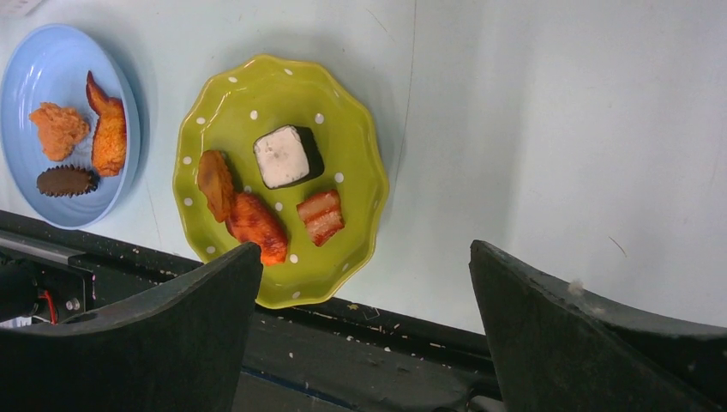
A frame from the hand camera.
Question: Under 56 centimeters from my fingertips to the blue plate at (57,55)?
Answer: yep

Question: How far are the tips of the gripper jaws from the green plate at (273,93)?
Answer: ~19.2 centimeters

